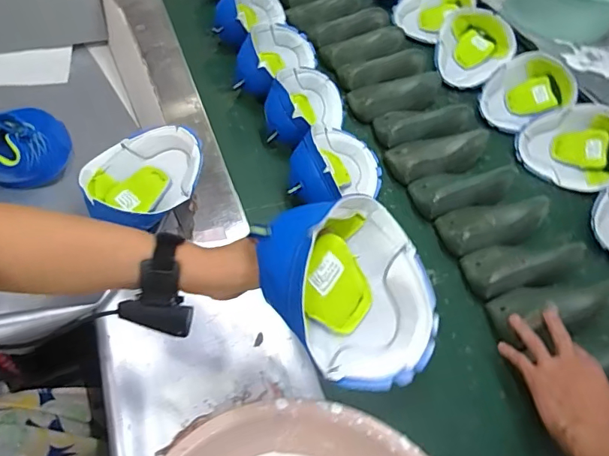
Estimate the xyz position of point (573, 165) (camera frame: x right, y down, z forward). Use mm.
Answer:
(493, -116, 930)

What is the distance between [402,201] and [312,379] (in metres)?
0.376

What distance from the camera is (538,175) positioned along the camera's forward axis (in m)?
0.927

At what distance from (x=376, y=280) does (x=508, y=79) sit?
741 mm

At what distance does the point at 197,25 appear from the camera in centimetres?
104.7

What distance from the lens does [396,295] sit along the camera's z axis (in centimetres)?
45.5

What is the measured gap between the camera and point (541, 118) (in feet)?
3.071

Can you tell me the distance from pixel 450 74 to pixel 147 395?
0.892m

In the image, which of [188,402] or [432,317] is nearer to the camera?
[432,317]

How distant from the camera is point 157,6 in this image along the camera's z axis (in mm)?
1026

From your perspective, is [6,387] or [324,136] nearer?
[6,387]

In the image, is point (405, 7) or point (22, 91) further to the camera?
point (405, 7)

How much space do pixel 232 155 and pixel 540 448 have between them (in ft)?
2.109

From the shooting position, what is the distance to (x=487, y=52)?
106.6 cm

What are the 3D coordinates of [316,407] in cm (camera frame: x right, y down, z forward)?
(1.0, 17.0, 44.1)

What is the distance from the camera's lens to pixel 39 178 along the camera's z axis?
2.111 ft

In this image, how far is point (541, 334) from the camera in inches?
25.93

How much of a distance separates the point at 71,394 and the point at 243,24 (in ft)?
2.532

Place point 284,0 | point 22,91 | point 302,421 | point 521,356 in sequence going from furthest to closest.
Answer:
1. point 284,0
2. point 22,91
3. point 521,356
4. point 302,421

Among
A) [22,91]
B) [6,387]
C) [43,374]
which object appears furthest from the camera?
[22,91]

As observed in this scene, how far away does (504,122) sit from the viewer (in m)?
0.968

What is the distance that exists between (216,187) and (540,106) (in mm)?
681

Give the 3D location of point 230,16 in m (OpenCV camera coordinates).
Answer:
(-0.157, -0.442, 0.964)
